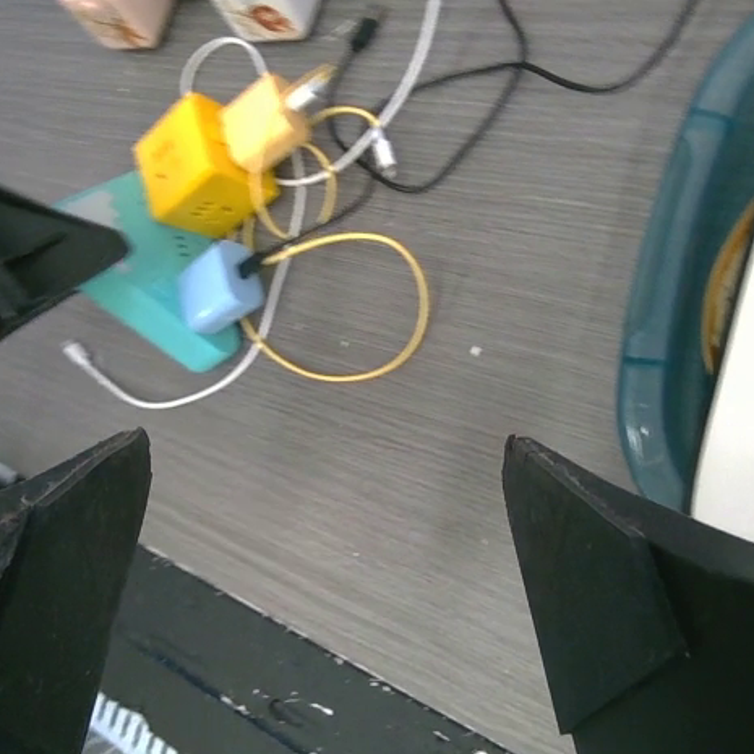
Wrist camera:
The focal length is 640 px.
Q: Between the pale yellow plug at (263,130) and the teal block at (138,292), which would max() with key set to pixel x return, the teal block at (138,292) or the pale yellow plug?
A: the pale yellow plug
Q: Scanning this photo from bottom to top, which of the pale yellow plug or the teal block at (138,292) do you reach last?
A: the pale yellow plug
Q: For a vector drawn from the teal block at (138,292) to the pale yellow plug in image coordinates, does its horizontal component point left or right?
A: right
